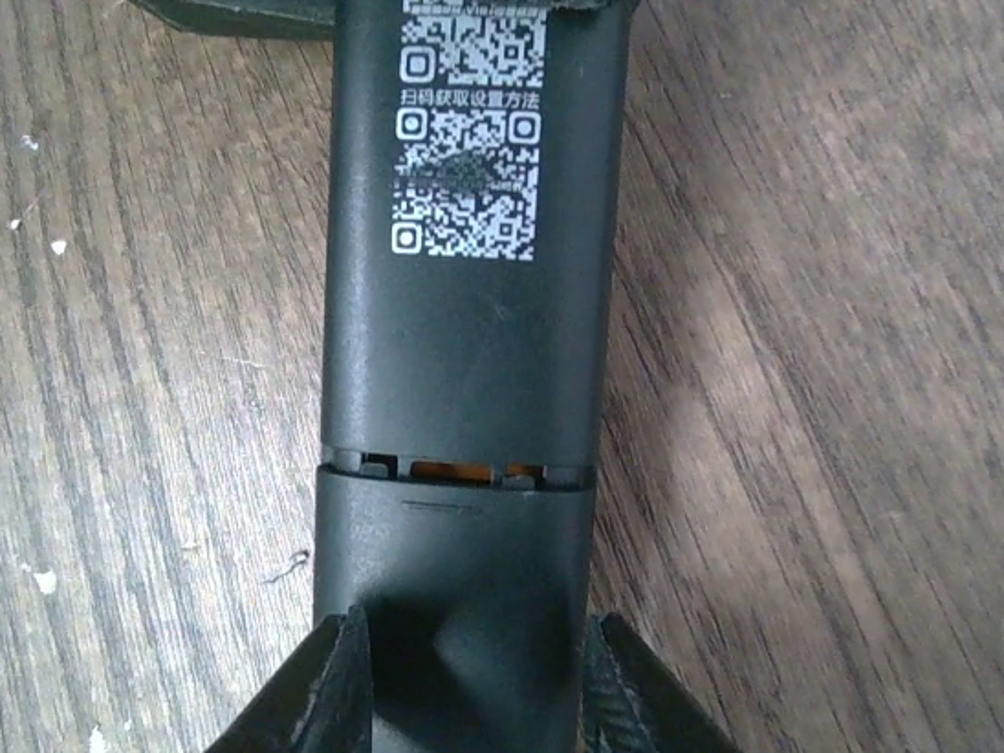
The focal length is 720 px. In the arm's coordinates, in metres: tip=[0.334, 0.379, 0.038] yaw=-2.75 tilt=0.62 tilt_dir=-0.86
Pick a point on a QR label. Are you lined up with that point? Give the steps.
QR label: pixel (468, 123)
Spot straight below the gripper: (502, 657)
Error right in the picture ~ -0.002 m
Error up in the picture ~ 0.069 m
Picture right, in the arm's axes = (cos(yaw), sin(yaw)) = (cos(-2.75), sin(-2.75)) = (-0.924, -0.382)
Picture up, in the arm's axes = (-sin(yaw), cos(yaw)) = (0.382, -0.924)
Move = error right * picture right + error up * picture up = -0.002 * (-0.924, -0.382) + 0.069 * (0.382, -0.924) = (0.028, -0.063) m
Target = tip + move = (0.334, 0.379) + (0.028, -0.063) = (0.362, 0.316) m
Distance to move = sqrt(0.028**2 + (-0.063)**2) = 0.069 m
Lined up (within 0.02 m)? 0.069 >= 0.02, so no
